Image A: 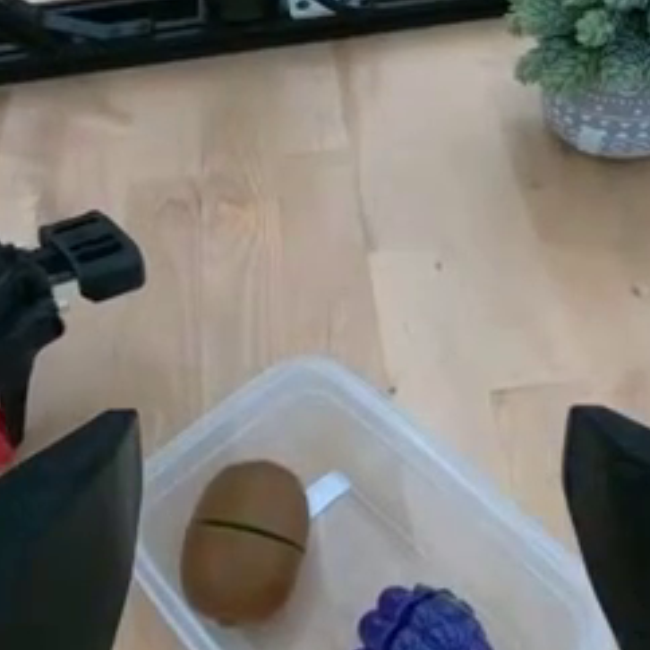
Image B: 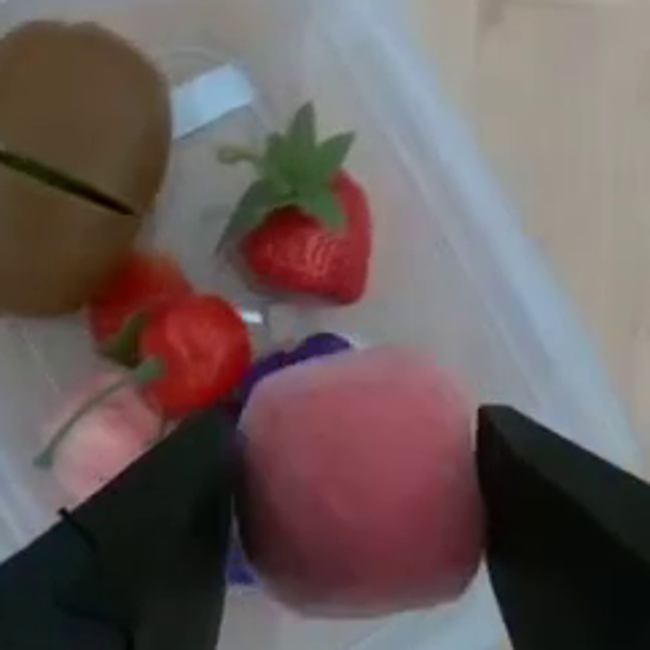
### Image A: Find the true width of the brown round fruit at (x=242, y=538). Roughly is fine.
Maybe 5 centimetres.

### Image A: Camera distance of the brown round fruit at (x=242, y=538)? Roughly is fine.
Approximately 34 centimetres.

